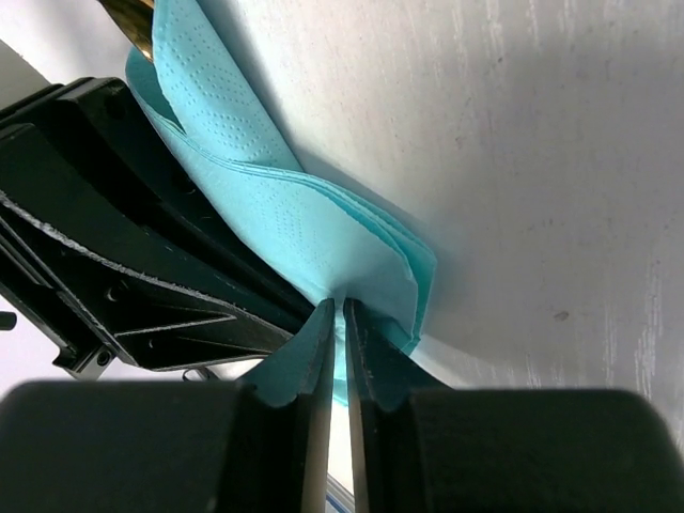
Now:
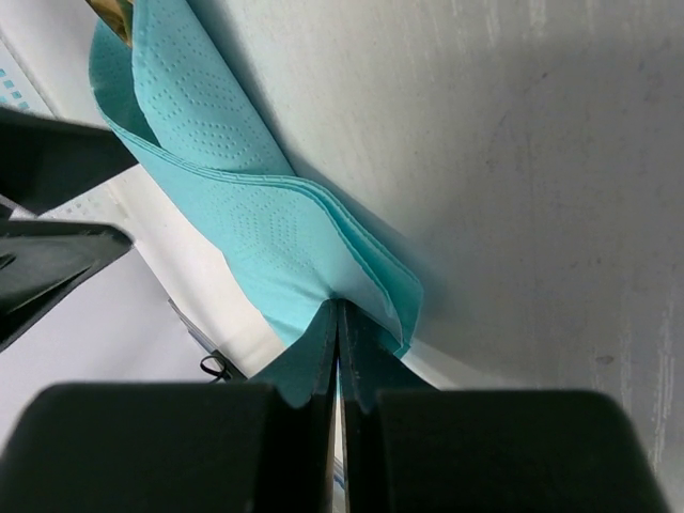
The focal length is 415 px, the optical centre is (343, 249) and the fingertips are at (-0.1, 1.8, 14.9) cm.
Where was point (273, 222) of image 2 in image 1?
[278, 215]
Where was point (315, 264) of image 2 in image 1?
[322, 259]
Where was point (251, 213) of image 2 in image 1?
[258, 203]
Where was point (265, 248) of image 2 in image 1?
[273, 240]
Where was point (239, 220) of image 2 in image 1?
[249, 209]
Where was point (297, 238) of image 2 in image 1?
[302, 233]
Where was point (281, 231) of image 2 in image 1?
[286, 225]
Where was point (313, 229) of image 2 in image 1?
[317, 222]
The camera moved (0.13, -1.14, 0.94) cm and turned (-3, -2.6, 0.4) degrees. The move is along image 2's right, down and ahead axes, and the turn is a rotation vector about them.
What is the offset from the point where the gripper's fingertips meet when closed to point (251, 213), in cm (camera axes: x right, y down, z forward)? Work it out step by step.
Same point in image 1: (258, 203)
Lens distortion: small
With the camera's turn undone = (258, 203) rotated by (3, 2.6, -0.4) degrees = (277, 182)
Disparity in y = 182 - 213 = -31 px
Pixels from centre = 182 - 249 = -67 px
Depth = (focal length · move down - pixels from centre · move ahead) / disparity = (415 · (-1.14) - (-67) · 0.94) / (-31) = (-473.1 - (-62.98)) / (-31) = -410.12 / (-31) = 13.2 cm
Right of the camera = (x - centre x) · depth / focal length = (251 - 343) · 13.2 / 415 = -2.9 cm
Down from the camera = (y - centre y) · depth / focal length = (213 - 249) · 13.2 / 415 = -1.1 cm
From the fingertips = (right, down, depth) - fingertips = (-2.9, -1.1, 13.2) - (-0.1, 1.8, 14.9) = (-2.8, -2.9, -1.7) cm
Is that point where the fingertips would close? no
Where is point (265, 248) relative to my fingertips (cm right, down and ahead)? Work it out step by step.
Same point in image 1: (273, 240)
Lens distortion: small
With the camera's turn undone = (273, 240) rotated by (3, 2.6, -0.4) degrees = (292, 219)
Disparity in y = 219 - 248 = -29 px
Pixels from centre = 219 - 249 = -30 px
Depth = (focal length · move down - pixels from centre · move ahead) / disparity = (415 · (-1.14) - (-30) · 0.94) / (-29) = (-473.1 - (-28.2)) / (-29) = -444.9 / (-29) = 15.3 cm
Right of the camera = (x - centre x) · depth / focal length = (265 - 343) · 15.3 / 415 = -2.9 cm
Down from the camera = (y - centre y) · depth / focal length = (248 - 249) · 15.3 / 415 = 0.0 cm
From the fingertips = (right, down, depth) - fingertips = (-2.9, 0.0, 15.3) - (-0.1, 1.8, 14.9) = (-2.8, -1.8, 0.4) cm
Is that point where the fingertips would close? no
